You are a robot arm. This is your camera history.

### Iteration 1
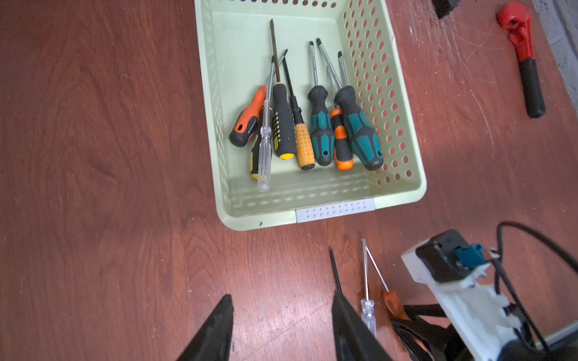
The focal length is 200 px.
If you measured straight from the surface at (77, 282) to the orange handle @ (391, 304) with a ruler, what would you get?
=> 14.0 inches
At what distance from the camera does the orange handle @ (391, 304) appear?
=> 10.0 inches
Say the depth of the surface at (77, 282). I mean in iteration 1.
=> 8.2 inches

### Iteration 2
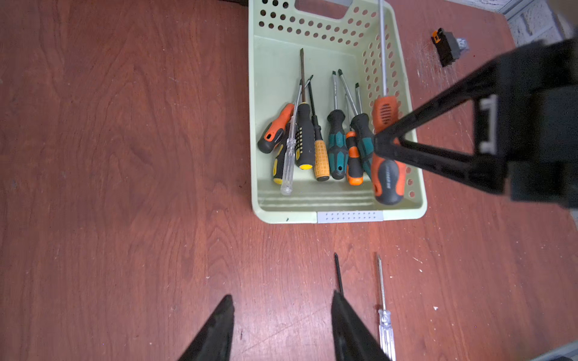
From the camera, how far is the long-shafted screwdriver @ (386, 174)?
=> 7.3 inches
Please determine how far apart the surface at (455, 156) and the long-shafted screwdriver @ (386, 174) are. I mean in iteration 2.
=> 2.2 inches

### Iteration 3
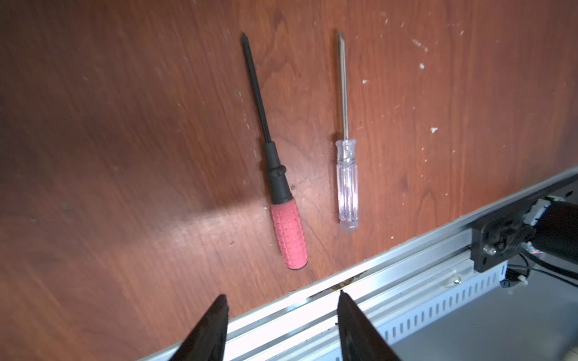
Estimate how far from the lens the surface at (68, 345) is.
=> 6.0 inches
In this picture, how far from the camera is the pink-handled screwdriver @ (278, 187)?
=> 5.9 inches
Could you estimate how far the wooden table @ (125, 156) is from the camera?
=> 5.2 inches
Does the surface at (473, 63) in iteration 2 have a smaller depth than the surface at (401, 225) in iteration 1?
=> nope
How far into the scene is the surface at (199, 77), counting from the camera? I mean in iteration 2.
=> 11.5 inches
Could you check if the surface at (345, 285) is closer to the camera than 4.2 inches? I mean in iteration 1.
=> nope
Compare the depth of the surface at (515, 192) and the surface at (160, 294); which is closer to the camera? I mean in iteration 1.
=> the surface at (160, 294)
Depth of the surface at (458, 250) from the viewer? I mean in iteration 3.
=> 10.0 inches
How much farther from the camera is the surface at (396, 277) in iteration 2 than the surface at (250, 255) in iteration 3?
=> 5.2 inches
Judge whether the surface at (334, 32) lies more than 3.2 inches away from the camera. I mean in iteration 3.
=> yep
